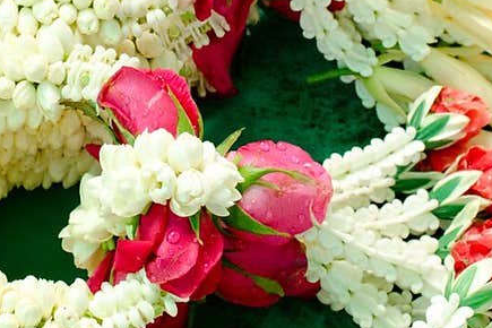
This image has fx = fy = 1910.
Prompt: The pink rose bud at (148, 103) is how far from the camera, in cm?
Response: 50.9 centimeters

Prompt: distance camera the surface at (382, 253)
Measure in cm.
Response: 52.7 centimeters

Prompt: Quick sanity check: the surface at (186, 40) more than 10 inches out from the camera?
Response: yep

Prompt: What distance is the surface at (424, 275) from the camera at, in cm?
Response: 52.8 centimeters

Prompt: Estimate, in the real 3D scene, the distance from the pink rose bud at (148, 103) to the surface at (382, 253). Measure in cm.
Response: 7.9 centimeters

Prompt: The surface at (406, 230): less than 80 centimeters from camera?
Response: yep

